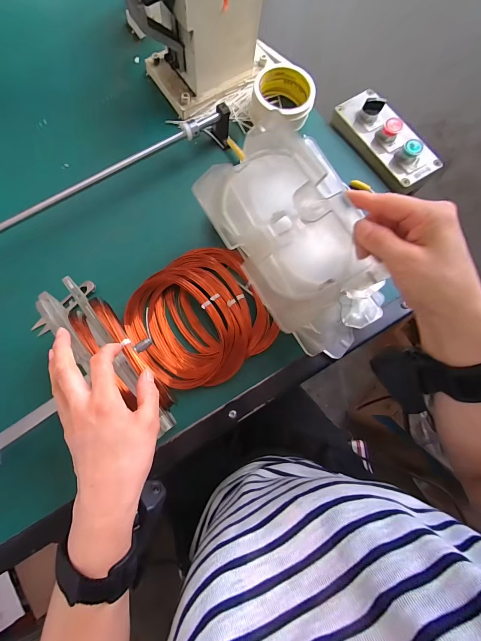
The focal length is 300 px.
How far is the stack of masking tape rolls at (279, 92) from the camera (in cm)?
46.8
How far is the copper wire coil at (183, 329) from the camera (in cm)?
39.8
